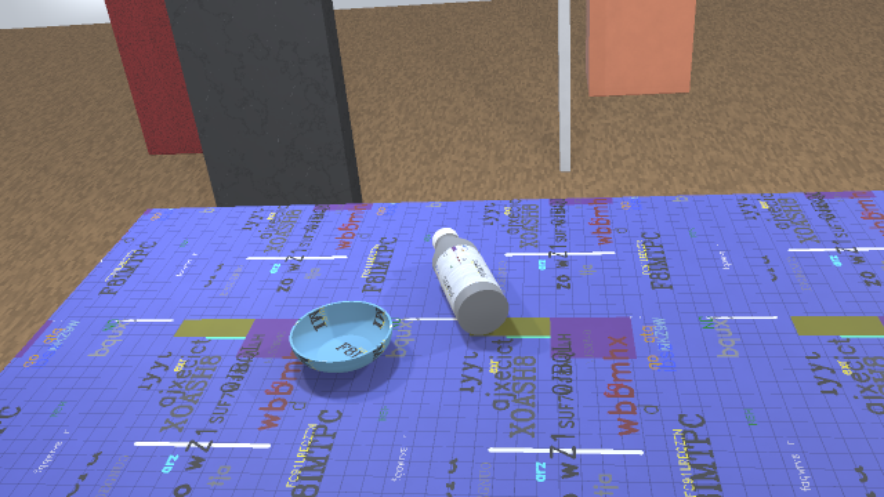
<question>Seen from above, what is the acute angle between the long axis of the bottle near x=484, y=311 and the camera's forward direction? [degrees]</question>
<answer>11 degrees</answer>
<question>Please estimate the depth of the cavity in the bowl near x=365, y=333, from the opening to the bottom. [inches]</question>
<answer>1.0 inches</answer>
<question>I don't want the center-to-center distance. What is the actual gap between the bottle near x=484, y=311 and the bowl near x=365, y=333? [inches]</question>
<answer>2.4 inches</answer>
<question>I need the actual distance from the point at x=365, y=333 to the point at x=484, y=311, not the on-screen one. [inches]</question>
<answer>4.8 inches</answer>
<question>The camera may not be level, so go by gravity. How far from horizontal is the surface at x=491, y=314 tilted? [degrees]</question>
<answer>90 degrees</answer>
